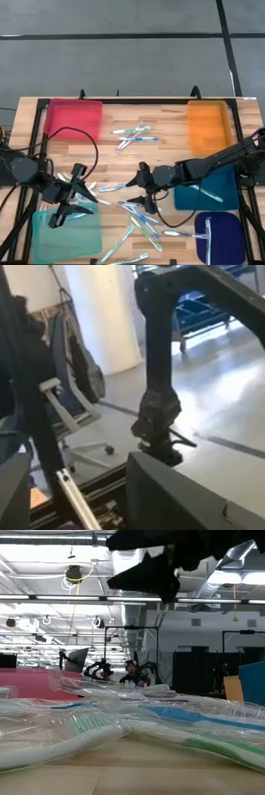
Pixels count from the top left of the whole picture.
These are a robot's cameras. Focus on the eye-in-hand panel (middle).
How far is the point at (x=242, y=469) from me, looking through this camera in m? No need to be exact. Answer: 2.5 meters.
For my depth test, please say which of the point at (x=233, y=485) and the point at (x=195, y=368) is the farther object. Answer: Probably the point at (x=195, y=368).
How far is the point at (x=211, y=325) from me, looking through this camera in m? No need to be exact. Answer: 5.3 meters or so.
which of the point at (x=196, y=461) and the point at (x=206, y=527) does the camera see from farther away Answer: My answer is the point at (x=196, y=461).
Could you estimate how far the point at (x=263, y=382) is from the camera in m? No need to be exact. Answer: Depth: 3.7 meters.
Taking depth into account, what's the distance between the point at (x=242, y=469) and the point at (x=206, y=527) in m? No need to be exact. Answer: About 2.5 meters.
